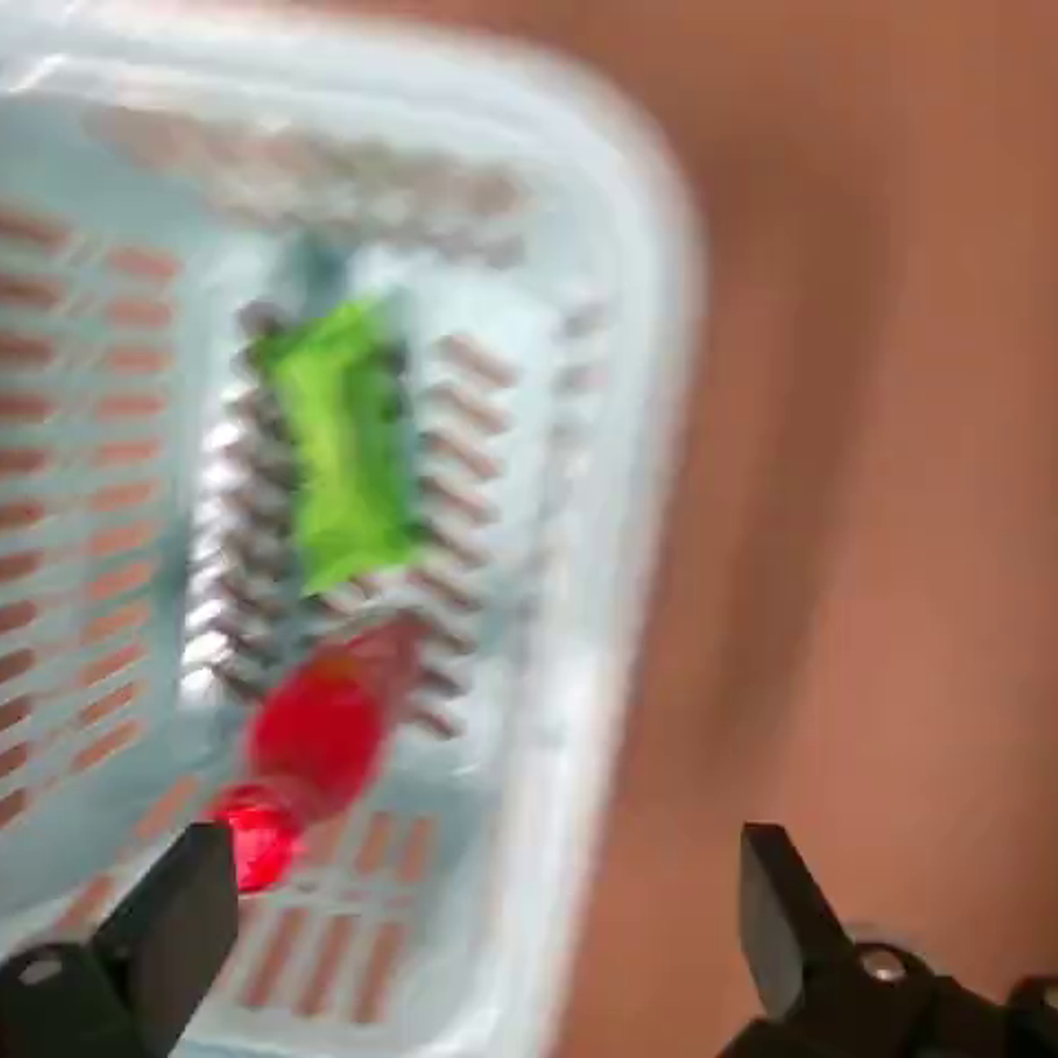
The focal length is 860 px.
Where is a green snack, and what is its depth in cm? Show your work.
Position in the image: (325, 369)
Opposite edges: (313, 323), (369, 570)
Apparent size = sqrt((369 - 313)^2 + (570 - 323)^2) = 253 px
Real size ≈ 11.2 cm
Depth = focal length * real size / apparent size = 860 * 11.2 / 253 = 38.1 cm
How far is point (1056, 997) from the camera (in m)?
0.089
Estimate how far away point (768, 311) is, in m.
0.389
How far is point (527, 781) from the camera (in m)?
0.256
